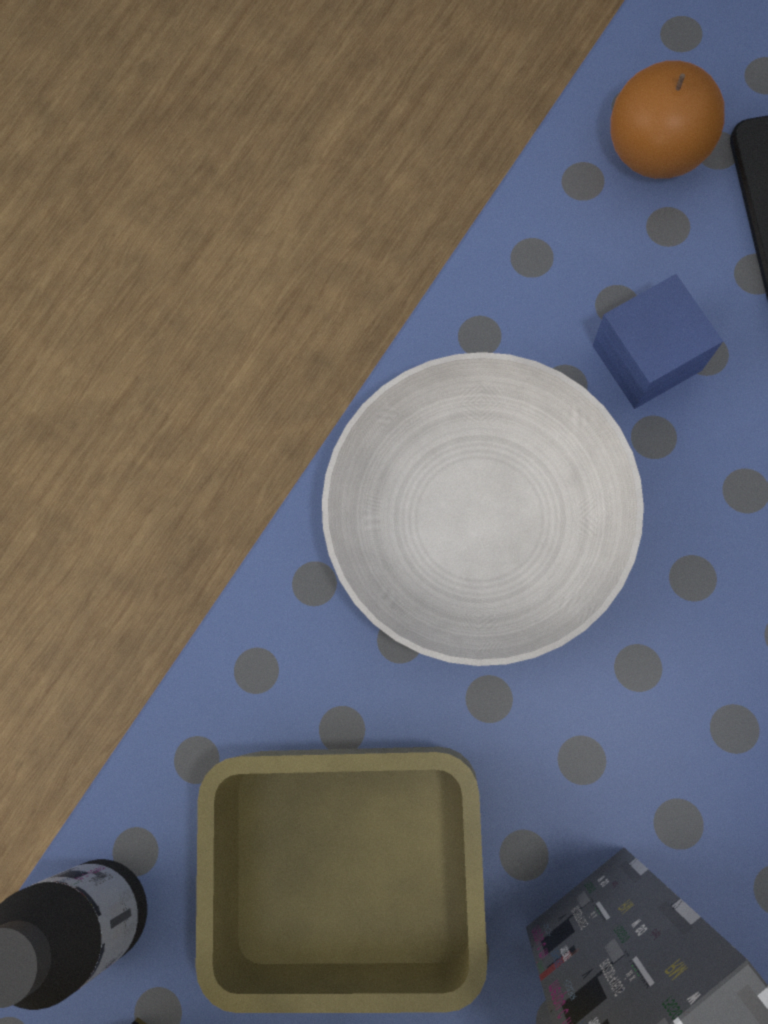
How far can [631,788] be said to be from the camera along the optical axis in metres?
0.468

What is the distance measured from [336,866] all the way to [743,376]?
0.334 meters

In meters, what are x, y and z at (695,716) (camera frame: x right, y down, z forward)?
(0.157, 0.103, 0.472)

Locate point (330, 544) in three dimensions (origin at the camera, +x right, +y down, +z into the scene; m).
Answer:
(-0.026, 0.016, 0.462)

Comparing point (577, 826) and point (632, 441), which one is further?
point (632, 441)

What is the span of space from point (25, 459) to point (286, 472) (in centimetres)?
41.8

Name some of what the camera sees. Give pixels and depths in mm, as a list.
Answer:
- bowl (482, 509): 498 mm
- bottle (67, 932): 397 mm

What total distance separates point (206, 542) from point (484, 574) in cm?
98.5

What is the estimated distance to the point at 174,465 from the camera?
4.756ft

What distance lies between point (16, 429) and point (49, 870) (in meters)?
1.126

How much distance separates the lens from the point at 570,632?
44.4 centimetres

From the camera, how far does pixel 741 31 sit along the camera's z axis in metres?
0.545

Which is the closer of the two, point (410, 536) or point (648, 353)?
point (648, 353)

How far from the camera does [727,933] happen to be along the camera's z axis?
1.480ft

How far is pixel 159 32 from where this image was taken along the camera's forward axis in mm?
1606

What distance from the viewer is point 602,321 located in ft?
1.576

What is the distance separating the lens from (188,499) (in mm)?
1437
